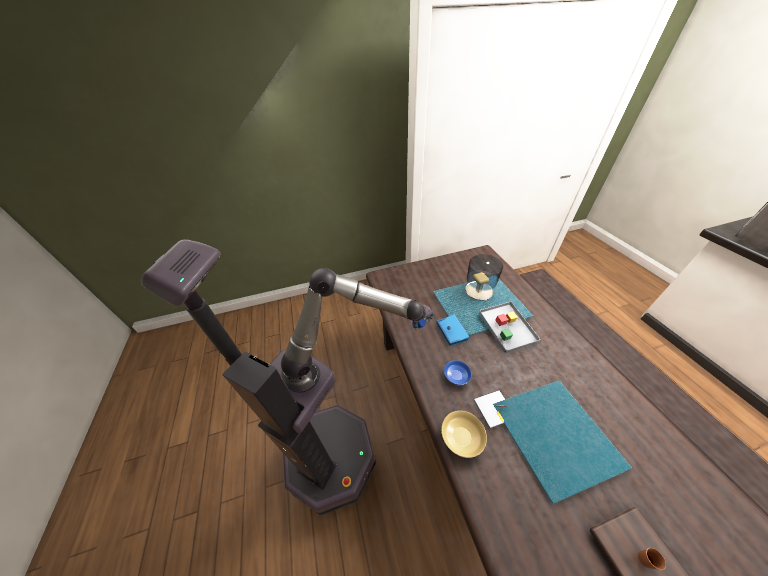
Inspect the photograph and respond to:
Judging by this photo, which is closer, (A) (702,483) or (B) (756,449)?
(A) (702,483)

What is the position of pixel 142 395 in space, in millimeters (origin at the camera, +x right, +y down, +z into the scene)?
(-1901, 846, 2211)

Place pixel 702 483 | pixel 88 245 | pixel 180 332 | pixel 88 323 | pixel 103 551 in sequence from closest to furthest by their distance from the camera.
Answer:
pixel 702 483 < pixel 103 551 < pixel 88 245 < pixel 88 323 < pixel 180 332

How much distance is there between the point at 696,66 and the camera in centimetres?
237.2

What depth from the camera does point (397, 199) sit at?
264.1cm

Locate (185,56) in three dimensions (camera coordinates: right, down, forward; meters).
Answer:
(-1.148, -1.339, 1.624)

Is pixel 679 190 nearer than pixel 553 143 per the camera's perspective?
No

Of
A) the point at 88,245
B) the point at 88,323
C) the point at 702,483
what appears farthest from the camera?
the point at 88,323

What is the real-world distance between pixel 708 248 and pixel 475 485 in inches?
95.85

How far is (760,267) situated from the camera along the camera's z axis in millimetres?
1800

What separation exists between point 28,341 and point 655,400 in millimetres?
3773

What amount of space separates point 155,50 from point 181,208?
3.136ft

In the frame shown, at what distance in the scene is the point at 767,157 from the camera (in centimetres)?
212.7

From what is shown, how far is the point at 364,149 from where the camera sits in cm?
225.8

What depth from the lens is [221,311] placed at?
9.191 feet

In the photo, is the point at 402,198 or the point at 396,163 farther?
the point at 402,198

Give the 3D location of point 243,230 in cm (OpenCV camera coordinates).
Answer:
(-119.7, -49.0, 239.4)

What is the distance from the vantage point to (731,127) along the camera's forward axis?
2.264m

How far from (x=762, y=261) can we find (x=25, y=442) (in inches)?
179.75

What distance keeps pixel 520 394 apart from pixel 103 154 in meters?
2.816

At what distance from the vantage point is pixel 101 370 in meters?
2.263

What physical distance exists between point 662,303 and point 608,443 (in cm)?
198.5

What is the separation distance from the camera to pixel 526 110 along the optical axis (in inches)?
77.17
